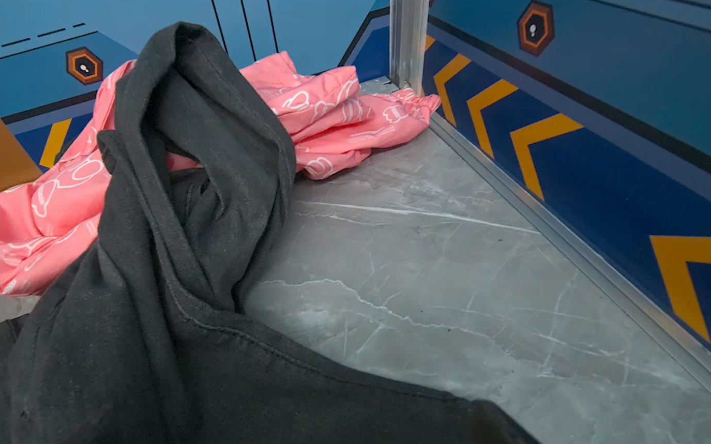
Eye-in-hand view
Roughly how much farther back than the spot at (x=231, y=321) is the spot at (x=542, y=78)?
6.5 inches.

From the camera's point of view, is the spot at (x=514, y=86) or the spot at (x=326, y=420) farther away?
The spot at (x=514, y=86).

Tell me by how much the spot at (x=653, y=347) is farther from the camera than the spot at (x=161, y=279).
2.8 inches.

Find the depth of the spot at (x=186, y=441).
7.2 inches.

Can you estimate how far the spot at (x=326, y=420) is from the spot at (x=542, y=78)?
14.2 inches.

